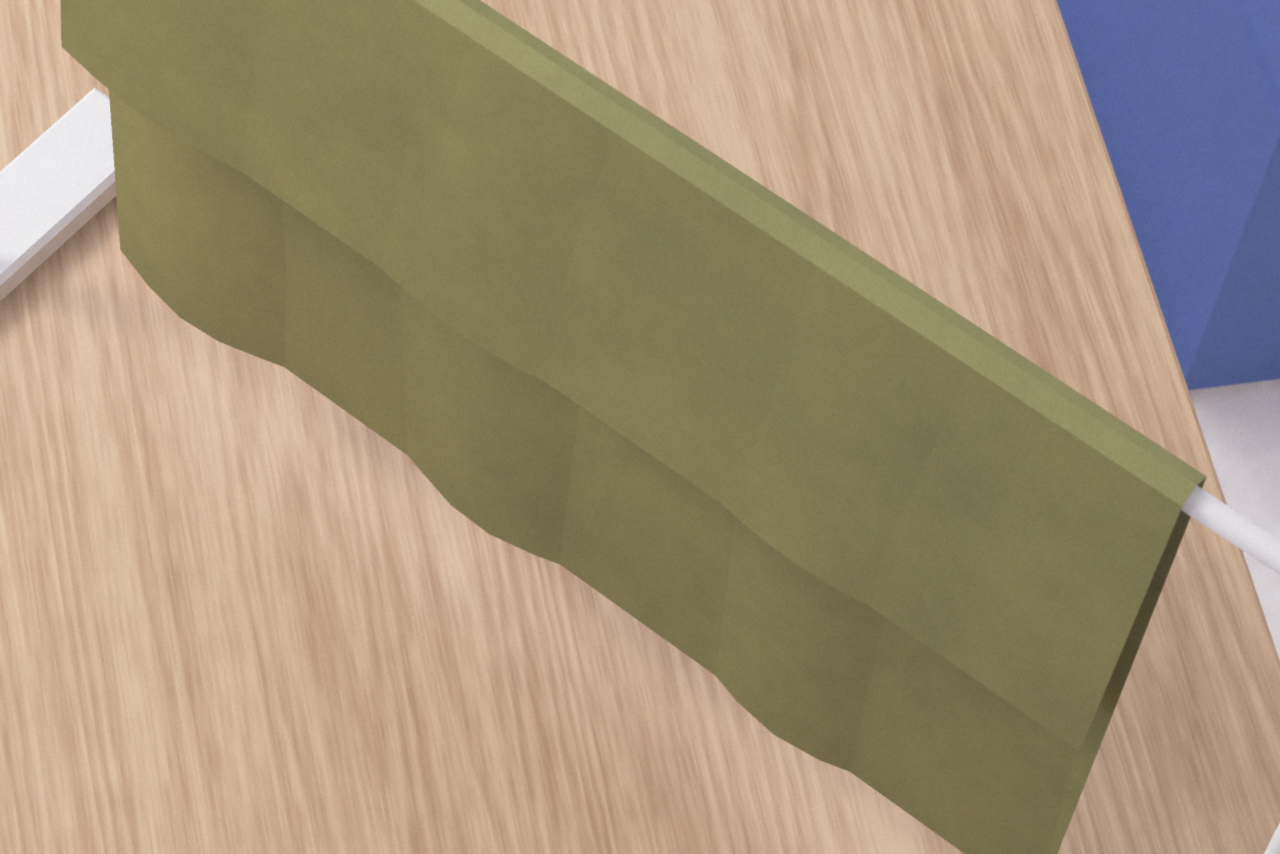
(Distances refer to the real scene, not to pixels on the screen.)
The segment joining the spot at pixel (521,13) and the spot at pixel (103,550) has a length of 25.3 cm.
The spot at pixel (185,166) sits 109.4 cm from the camera.
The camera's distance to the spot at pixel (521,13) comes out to 130.4 cm.
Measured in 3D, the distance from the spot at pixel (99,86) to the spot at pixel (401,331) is 22.8 cm.
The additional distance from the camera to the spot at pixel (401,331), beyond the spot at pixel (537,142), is 14.4 cm.
